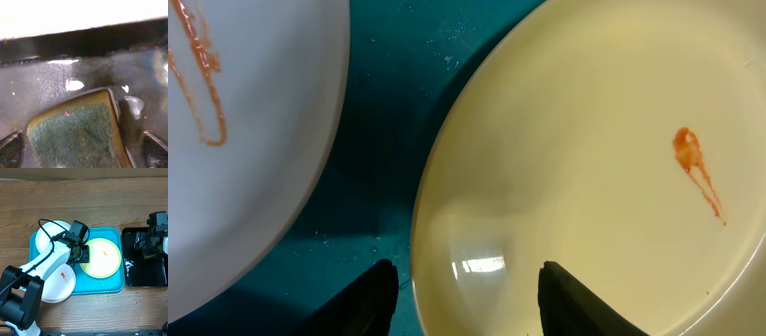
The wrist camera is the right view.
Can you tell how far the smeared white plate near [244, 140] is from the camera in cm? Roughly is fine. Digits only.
9
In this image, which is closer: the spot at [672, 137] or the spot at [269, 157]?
spot at [269, 157]
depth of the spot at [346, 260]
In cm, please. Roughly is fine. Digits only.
11
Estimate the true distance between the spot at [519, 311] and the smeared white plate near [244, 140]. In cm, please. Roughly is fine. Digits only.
12
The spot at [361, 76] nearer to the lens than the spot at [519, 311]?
Yep.
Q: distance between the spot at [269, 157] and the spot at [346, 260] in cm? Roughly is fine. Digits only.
5
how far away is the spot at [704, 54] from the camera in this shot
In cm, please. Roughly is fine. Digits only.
11
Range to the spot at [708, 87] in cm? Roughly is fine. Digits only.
12
